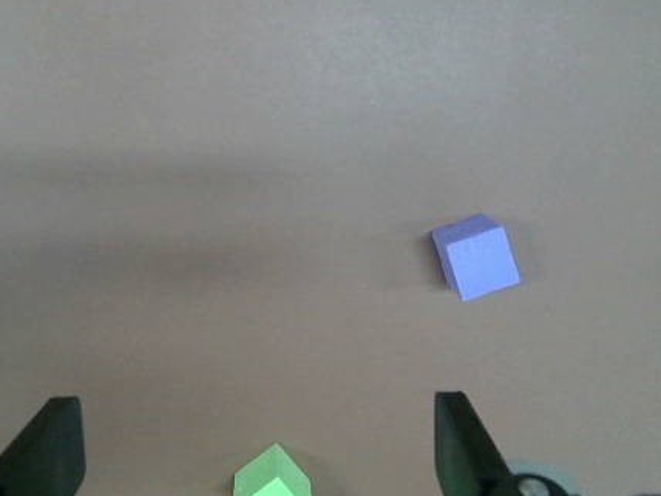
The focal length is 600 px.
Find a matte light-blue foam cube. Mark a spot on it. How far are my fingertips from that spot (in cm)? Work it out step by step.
Where the fingertips would meet: pixel (260, 400), depth ≈ 16.4 cm
Matte light-blue foam cube: pixel (473, 246), depth ≈ 56.4 cm
Ahead = object depth - fingertip depth = 56.4 - 16.4 = 40.0 cm
Right of the fingertips ≈ 17.4 cm
Down from the fingertips ≈ 0.0 cm
Straight-line distance = sqrt(ahead^2 + right^2 + down^2) = sqrt(40.0^2 + 17.4^2 + 0.0^2) = 43.6 cm
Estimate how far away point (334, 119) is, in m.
0.602
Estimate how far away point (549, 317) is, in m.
0.637
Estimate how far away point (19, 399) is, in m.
0.641
